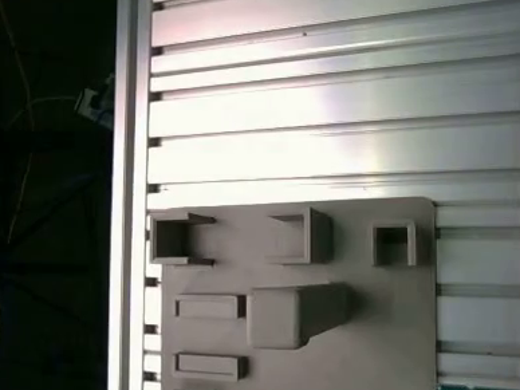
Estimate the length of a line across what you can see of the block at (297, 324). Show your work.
Actual size: about 2.7 cm
Edges: (296, 287), (299, 347)
Apparent size = sqrt((299 - 296)^2 + (347 - 287)^2) = 60 px
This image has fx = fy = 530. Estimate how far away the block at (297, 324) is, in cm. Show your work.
Depth = focal length * actual size / apparent size = 530 * 2.7 / 60 = 23.9 cm
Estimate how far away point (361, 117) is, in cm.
35.8
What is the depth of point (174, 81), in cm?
40.3
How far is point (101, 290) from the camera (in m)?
1.355
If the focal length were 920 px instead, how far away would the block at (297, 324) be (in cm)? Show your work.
Depth = focal length * actual size / apparent size = 920 * 2.7 / 60 = 41.4 cm
